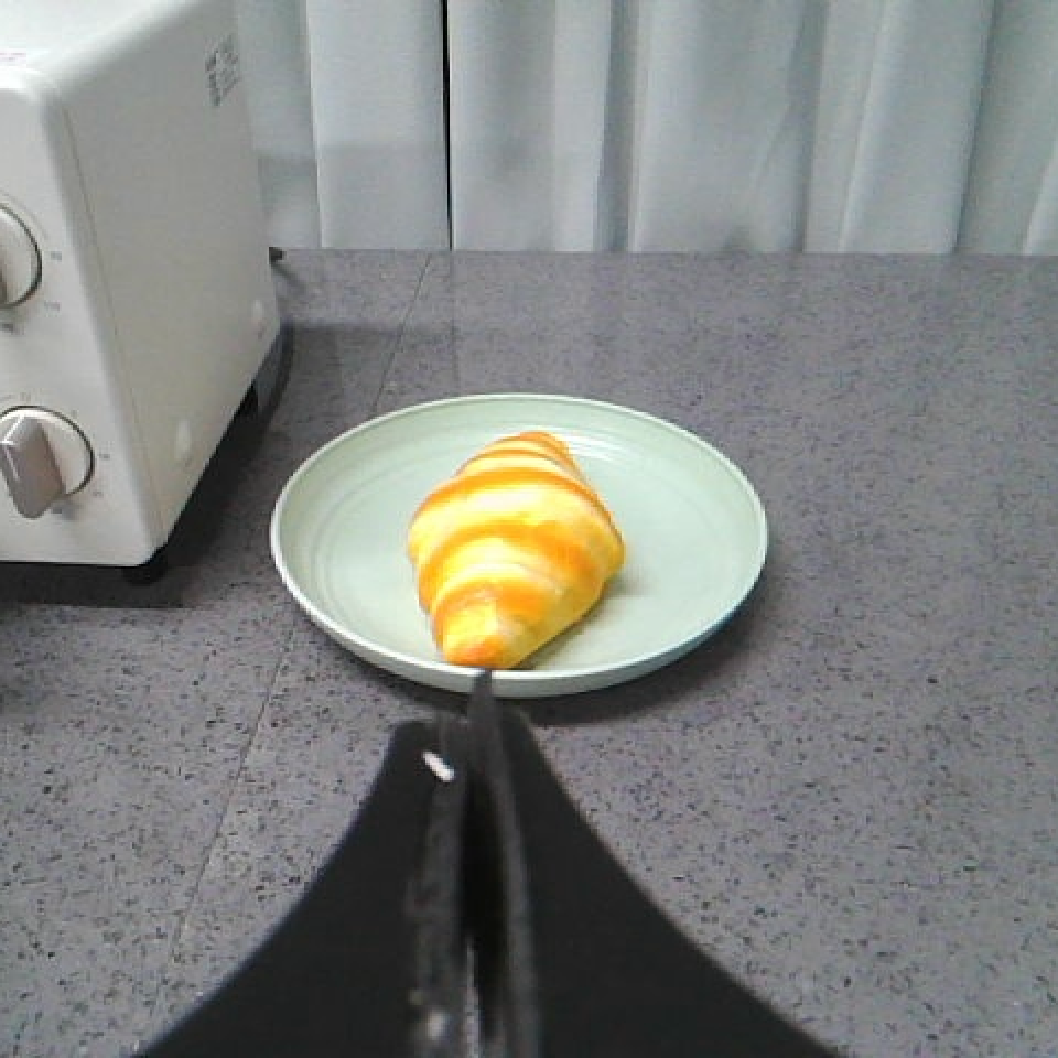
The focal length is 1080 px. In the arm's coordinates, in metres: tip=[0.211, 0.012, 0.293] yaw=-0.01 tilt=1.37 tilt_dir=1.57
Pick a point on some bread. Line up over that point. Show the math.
Bread: pixel (514, 549)
Spot straight below the gripper: below the image
Gap right in the image ≈ 0.013 m
Gap up in the image ≈ 0.234 m
Image right, in the arm's axes = (cos(yaw), sin(yaw)) = (cos(-0.01), sin(-0.01)) = (1.000, -0.010)
Image up, in the arm's axes = (-sin(yaw), cos(yaw)) = (0.010, 1.000)
Move = gap right * image right + gap up * image up = 0.013 * (1.000, -0.010) + 0.234 * (0.010, 1.000) = (0.015, 0.234) m
New position = tip + move = (0.211, 0.012) + (0.015, 0.234) = (0.226, 0.246) m
Length of the move = sqrt(0.015^2 + 0.234^2) = 0.234 m
Lined up to begin with (within 0.02 m)? 0.234 >= 0.02, so no
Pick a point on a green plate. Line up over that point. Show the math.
Green plate: pixel (693, 497)
Spot straight below the gripper: below the image
Gap right in the image ≈ 0.091 m
Gap up in the image ≈ 0.310 m
Image right, in the arm's axes = (cos(yaw), sin(yaw)) = (cos(-0.01), sin(-0.01)) = (1.000, -0.010)
Image up, in the arm's axes = (-sin(yaw), cos(yaw)) = (0.010, 1.000)
Move = gap right * image right + gap up * image up = 0.091 * (1.000, -0.010) + 0.310 * (0.010, 1.000) = (0.094, 0.309) m
New position = tip + move = (0.211, 0.012) + (0.094, 0.309) = (0.305, 0.321) m
Length of the move = sqrt(0.094^2 + 0.309^2) = 0.323 m
Lined up to begin with (within 0.02 m)? 0.323 >= 0.02, so no
